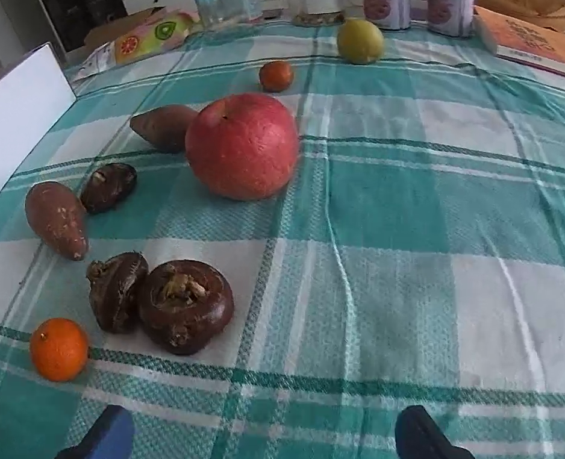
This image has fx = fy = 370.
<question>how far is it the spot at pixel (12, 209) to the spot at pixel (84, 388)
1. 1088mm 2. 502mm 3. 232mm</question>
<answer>3</answer>
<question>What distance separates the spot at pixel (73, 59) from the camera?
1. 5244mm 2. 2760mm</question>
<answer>2</answer>
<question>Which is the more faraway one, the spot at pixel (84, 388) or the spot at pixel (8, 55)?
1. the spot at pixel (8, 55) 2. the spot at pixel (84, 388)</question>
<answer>1</answer>
